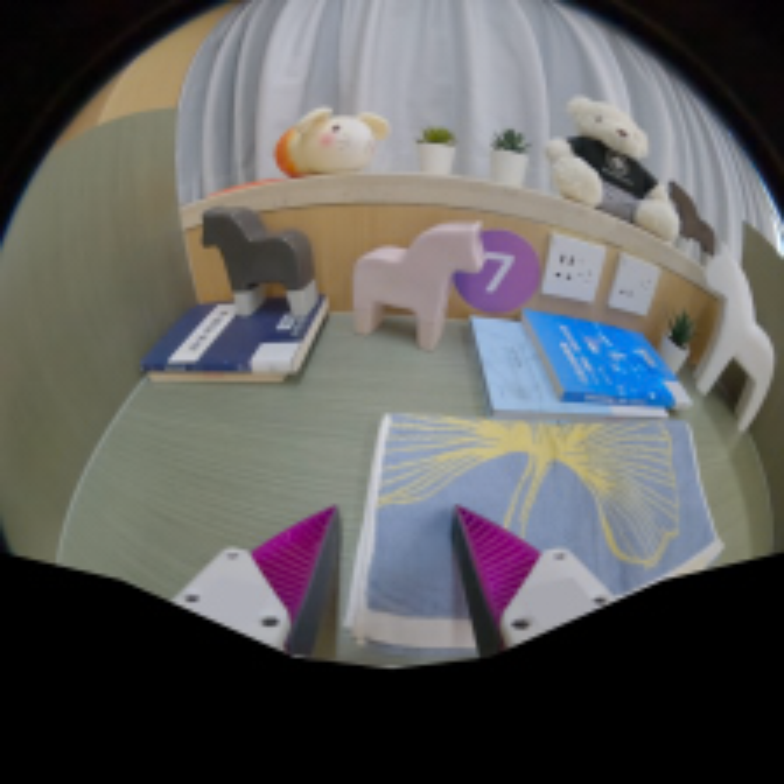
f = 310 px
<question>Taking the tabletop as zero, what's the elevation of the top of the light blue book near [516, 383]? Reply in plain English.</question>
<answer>Measured up from the tabletop, the highest point of the light blue book near [516, 383] is at 1.6 cm.</answer>
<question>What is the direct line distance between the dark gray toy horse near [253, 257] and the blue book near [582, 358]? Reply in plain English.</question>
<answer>The estimated distance from the blue book near [582, 358] to the dark gray toy horse near [253, 257] is 39.6 cm.</answer>
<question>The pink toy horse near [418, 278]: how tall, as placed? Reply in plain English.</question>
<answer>In this pose, the height of the pink toy horse near [418, 278] is 14.2 cm.</answer>
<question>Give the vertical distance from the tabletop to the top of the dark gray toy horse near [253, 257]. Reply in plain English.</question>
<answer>The top of the dark gray toy horse near [253, 257] is 17.2 cm above the tabletop.</answer>
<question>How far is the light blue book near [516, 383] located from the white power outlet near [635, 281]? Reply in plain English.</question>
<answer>As the crow flies, the light blue book near [516, 383] to the white power outlet near [635, 281] is 27.7 cm.</answer>
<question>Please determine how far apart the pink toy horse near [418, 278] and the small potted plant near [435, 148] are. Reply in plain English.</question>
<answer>The pink toy horse near [418, 278] and the small potted plant near [435, 148] are 26.1 cm apart.</answer>
